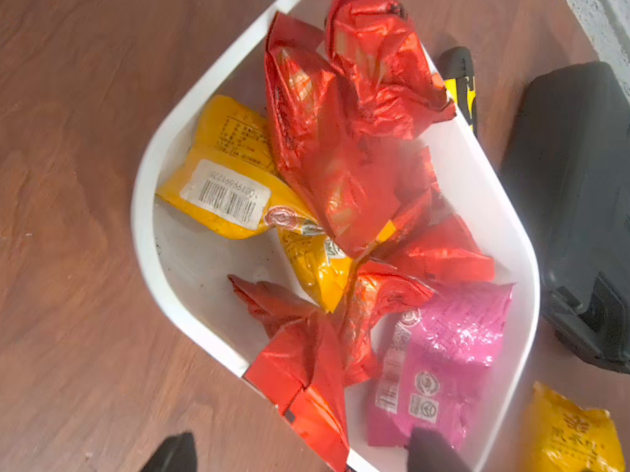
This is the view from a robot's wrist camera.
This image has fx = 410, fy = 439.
Prompt: Would the pink sachet at x=444, y=357 appear on the right or left if this photo were shown mirrored?
Response: Left

Prompt: Compared with the pink sachet at x=444, y=357, does the red sachet at x=300, y=376 need the focus ring turned more toward infinity?
Response: No

Prompt: To get the pink sachet at x=444, y=357 sliding away from the labelled yellow sachet at x=222, y=180, which side of it do I hit, right or left, camera view?
Response: Left

Prompt: If an editor dragged the two together until they overlapped, respecting occlusion by depth, which of the red sachet at x=300, y=376 or the pink sachet at x=444, y=357 would get covered?
Response: The pink sachet

Prompt: Reading the picture downward from its upper edge, which comes last, the pink sachet at x=444, y=357 or the labelled yellow sachet at x=222, y=180?
Response: The pink sachet

